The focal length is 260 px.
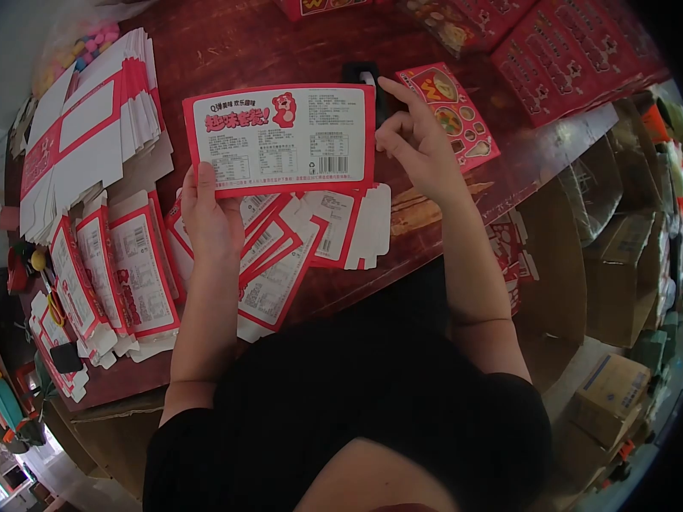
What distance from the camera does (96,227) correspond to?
0.918 ft

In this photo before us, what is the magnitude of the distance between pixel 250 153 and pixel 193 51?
422mm

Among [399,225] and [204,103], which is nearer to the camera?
[204,103]

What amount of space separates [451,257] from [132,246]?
481 millimetres

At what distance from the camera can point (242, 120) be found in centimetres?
23.5

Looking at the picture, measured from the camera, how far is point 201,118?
223 millimetres

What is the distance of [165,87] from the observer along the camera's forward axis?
377 millimetres

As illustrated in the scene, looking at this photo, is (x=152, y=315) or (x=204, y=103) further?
(x=152, y=315)

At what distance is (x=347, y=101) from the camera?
0.24 metres

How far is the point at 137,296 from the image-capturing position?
32.8 cm

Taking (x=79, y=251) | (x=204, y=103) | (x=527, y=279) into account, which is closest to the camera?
(x=204, y=103)

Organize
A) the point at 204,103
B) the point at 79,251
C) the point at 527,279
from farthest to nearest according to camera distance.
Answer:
the point at 527,279, the point at 79,251, the point at 204,103

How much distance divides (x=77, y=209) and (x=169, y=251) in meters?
0.23

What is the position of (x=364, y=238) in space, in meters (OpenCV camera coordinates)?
(0.038, -0.028, 0.425)

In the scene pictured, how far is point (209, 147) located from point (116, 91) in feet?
1.04

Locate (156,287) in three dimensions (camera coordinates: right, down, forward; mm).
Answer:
(-286, 51, 333)

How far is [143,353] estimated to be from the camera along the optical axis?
1.286 ft

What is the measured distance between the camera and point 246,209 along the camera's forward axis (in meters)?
0.40

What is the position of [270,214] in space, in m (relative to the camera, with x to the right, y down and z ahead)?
(-0.113, -0.067, 0.405)

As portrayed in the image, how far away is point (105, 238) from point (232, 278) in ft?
0.79

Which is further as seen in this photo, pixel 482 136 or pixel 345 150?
pixel 482 136

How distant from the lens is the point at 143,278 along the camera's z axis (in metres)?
0.33

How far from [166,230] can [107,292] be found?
151 mm
